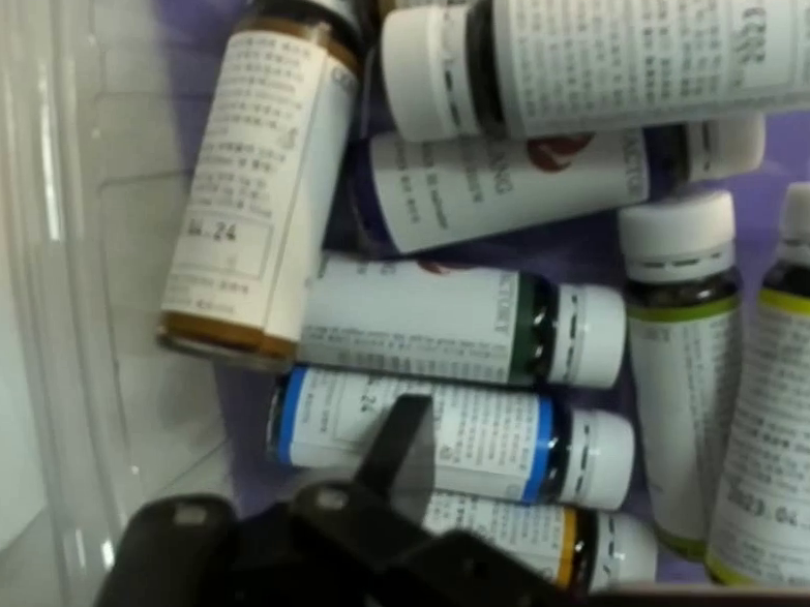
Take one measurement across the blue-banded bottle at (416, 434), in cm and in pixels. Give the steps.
True size ≈ 7.5 cm
Edges: (271, 418), (633, 460)
Size in pixels = √((633 − 271)² + (460 − 418)²) = 364 px
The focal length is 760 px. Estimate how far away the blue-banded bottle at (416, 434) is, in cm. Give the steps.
Depth = focal length × true size ÷ size in pixels = 760 × 7.5 ÷ 364 = 15.7 cm
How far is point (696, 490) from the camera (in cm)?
15.6
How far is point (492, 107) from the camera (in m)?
0.13
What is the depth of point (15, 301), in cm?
17.7
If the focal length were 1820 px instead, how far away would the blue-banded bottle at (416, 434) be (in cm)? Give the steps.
Depth = focal length × true size ÷ size in pixels = 1820 × 7.5 ÷ 364 = 37.5 cm
